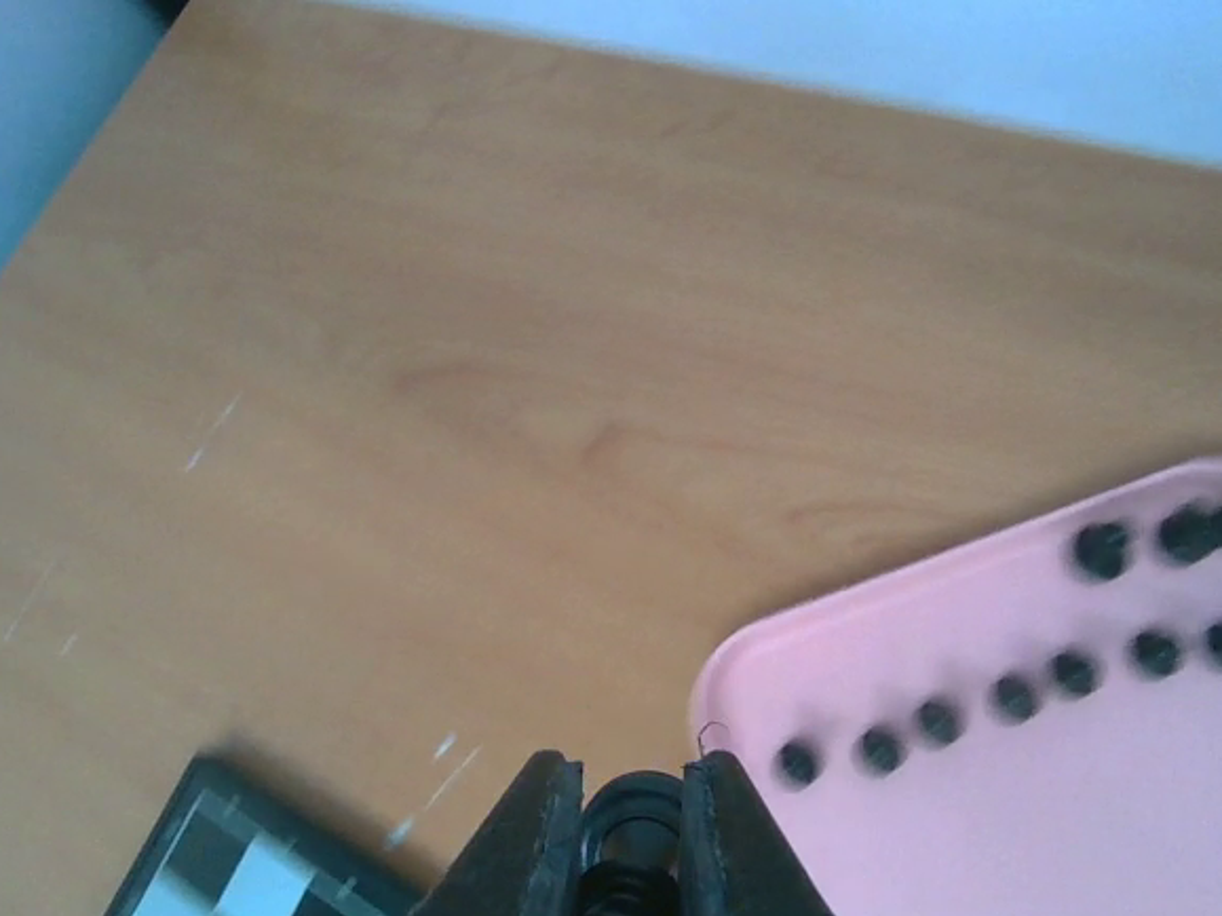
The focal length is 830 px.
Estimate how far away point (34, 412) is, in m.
0.457
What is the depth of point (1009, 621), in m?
0.289
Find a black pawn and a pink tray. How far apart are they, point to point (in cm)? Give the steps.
Black pawn: at (1102, 543), depth ~ 27.9 cm
Pink tray: at (1087, 855), depth ~ 26.2 cm
Offset in the image plane ~ 10.0 cm
Depth offset = 27.9 - 26.2 = 1.7 cm
Total distance = sqrt(offset in the image plane**2 + depth offset**2) = sqrt(10.0**2 + 1.7**2) = 10.1 cm
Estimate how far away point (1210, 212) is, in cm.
31.8
